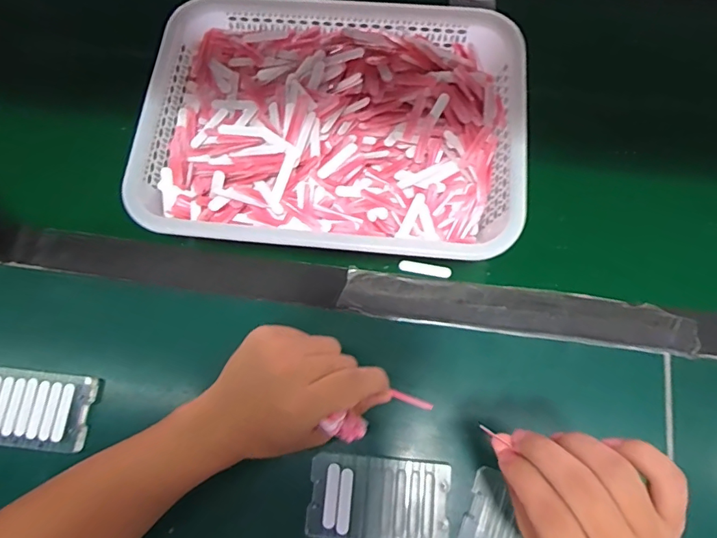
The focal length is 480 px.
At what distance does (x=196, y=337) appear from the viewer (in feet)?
1.736

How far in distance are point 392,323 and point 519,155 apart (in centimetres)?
19.5

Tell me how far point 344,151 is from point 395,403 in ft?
0.800

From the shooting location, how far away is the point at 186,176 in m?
0.475

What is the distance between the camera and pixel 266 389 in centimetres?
30.6

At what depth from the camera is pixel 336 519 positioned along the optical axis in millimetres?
414

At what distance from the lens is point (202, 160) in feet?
1.574

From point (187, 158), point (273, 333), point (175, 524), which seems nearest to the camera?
point (273, 333)

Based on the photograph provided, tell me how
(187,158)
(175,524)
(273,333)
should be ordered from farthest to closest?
(187,158), (175,524), (273,333)

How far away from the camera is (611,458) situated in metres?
0.255

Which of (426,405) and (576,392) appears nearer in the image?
(426,405)

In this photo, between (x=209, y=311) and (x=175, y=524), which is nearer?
(x=175, y=524)

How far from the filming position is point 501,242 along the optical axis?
41.7cm

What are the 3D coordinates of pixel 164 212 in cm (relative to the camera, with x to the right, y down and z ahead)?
(-18.3, -5.4, 45.9)

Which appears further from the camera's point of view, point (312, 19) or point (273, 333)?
point (312, 19)

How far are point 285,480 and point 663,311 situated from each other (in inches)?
15.44

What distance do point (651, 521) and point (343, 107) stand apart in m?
0.401

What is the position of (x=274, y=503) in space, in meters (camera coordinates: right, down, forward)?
(-0.077, 0.214, 0.443)

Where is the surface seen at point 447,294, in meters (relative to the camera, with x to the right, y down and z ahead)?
(0.088, 0.024, 0.475)

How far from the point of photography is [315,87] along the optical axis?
48.6 cm

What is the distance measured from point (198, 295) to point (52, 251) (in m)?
0.157

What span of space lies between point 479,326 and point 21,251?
0.472 m

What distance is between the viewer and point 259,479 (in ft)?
1.468
